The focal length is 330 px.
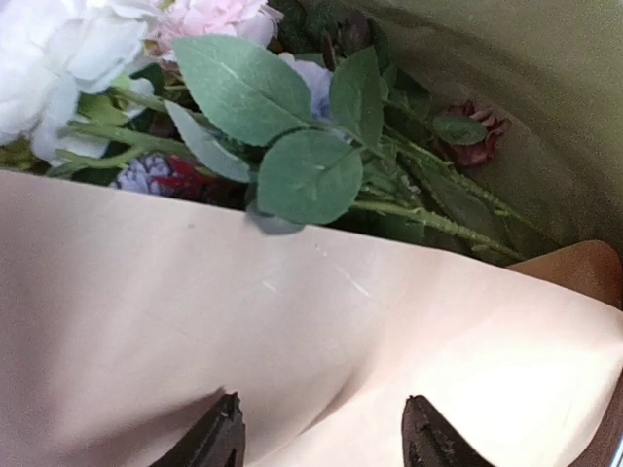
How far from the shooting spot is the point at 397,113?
15.3 cm

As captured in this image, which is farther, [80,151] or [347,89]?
[347,89]

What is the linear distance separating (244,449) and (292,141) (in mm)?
104

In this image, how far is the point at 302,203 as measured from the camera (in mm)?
103

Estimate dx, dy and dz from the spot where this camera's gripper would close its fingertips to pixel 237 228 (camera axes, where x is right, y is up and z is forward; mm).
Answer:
(-27, 58, 7)

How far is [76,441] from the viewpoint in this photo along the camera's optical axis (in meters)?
0.068

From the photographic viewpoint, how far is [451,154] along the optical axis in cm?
17.0

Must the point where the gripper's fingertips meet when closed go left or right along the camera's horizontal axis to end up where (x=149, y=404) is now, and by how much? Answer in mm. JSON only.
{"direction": "left", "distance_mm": 52}

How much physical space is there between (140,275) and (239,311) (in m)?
0.032

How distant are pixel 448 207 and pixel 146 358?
0.561 feet

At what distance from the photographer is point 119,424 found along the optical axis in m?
0.076

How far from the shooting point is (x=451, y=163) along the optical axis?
0.171m

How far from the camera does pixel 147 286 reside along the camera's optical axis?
3.40 inches

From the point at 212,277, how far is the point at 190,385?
0.034 meters

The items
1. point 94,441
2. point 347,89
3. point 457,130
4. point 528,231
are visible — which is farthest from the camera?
point 528,231

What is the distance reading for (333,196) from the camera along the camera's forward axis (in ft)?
0.352

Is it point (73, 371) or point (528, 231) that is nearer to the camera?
point (73, 371)

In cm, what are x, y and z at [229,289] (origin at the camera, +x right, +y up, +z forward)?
(-2.7, -1.4, 9.6)

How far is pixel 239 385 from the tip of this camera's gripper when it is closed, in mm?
27

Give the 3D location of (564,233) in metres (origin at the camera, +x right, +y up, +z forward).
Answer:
(0.188, 0.007, 0.204)

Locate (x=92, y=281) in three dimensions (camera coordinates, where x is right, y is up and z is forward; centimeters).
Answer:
(-6.6, -1.1, 7.9)

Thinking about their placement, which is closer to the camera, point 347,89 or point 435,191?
point 347,89

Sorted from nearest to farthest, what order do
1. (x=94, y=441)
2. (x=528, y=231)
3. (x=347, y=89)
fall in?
1. (x=94, y=441)
2. (x=347, y=89)
3. (x=528, y=231)

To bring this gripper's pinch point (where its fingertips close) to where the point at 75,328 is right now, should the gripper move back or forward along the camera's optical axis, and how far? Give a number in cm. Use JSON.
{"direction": "back", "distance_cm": 1.8}

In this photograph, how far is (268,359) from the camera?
0.323 feet

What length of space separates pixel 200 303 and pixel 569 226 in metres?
0.259

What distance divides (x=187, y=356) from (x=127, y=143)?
2.75 inches
